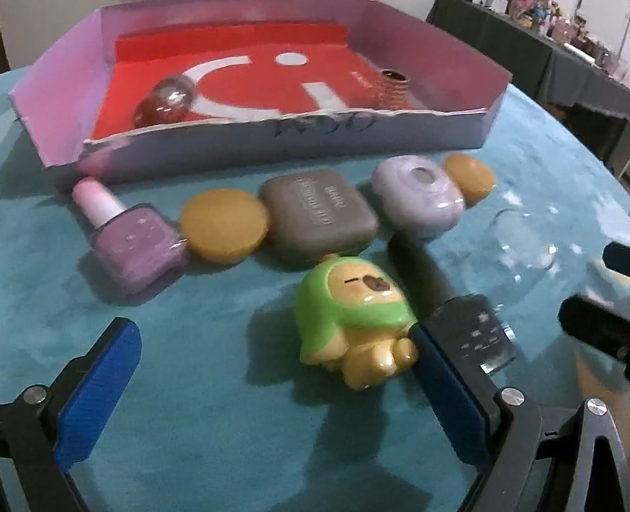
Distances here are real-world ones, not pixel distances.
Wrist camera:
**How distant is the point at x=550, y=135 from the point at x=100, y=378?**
17.3 inches

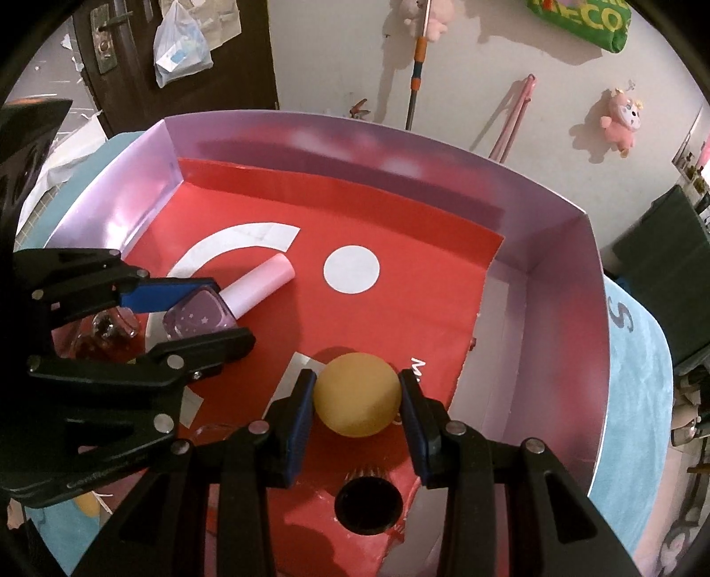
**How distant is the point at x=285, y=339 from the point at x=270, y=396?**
1.2 inches

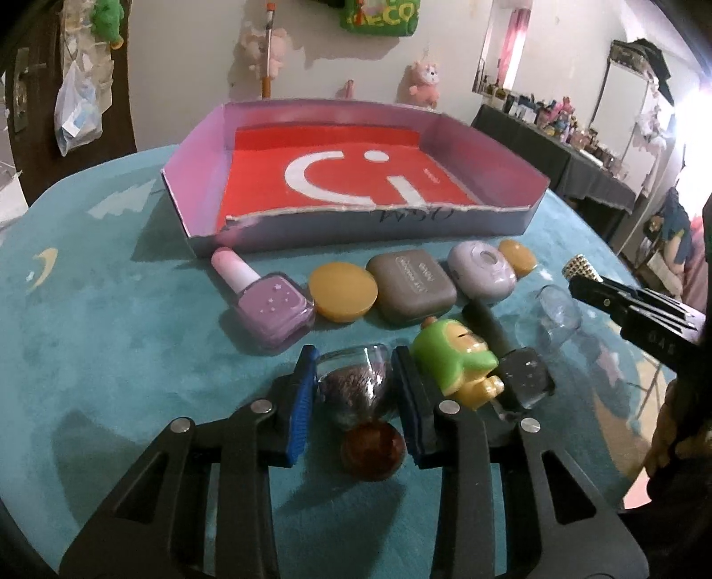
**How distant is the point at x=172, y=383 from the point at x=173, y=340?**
1.0 inches

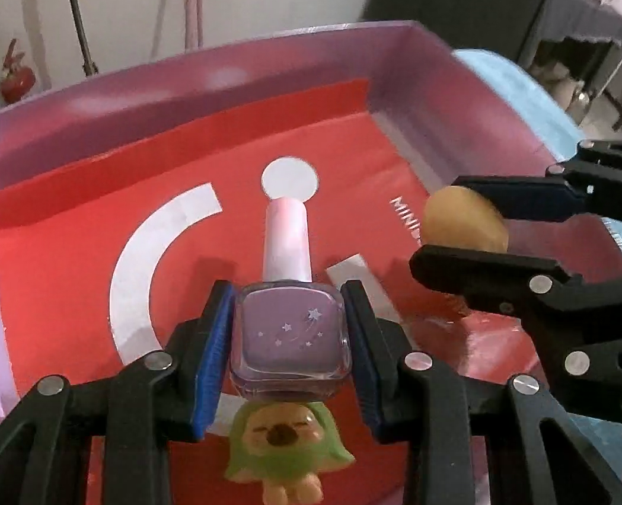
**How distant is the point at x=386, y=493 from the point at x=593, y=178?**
6.2 inches

